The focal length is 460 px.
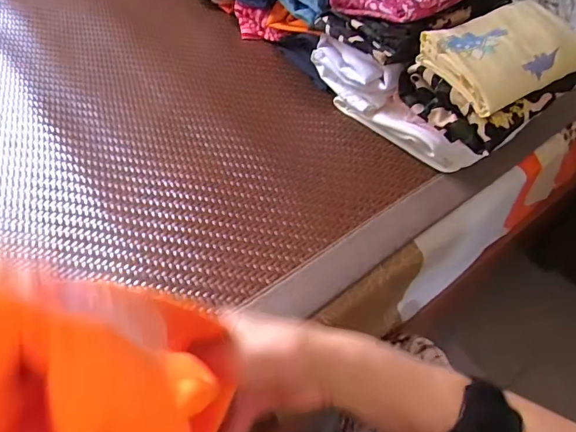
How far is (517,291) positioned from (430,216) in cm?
100.2

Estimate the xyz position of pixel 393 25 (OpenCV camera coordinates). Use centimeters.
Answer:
(11.8, -21.3, 50.2)

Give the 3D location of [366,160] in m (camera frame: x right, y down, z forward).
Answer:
(0.094, -0.068, 0.546)

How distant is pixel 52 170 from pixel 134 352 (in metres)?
0.460

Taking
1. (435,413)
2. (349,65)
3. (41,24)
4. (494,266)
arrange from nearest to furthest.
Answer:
(435,413) < (349,65) < (41,24) < (494,266)

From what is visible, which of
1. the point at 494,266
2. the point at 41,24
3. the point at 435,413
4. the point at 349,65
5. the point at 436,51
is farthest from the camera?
the point at 494,266

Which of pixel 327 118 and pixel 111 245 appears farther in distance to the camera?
pixel 327 118

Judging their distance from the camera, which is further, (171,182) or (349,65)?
(349,65)

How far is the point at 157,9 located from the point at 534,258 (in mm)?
1093

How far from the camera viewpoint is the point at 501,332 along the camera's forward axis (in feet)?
4.995

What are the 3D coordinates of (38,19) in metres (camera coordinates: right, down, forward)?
(-0.404, -0.317, 0.699)

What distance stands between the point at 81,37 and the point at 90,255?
43.3 cm

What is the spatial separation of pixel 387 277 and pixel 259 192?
0.159 metres

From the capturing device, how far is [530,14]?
50.1 centimetres

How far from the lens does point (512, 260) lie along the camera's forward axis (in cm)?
130.3

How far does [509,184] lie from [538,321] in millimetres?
956

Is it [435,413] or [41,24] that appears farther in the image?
[41,24]

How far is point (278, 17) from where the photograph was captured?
0.652 m

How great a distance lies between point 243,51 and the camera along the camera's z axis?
0.690 meters

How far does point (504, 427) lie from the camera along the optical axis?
0.298 meters

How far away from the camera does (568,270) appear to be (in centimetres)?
115.2

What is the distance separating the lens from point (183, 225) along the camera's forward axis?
1.508 feet

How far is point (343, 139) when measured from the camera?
0.568 m
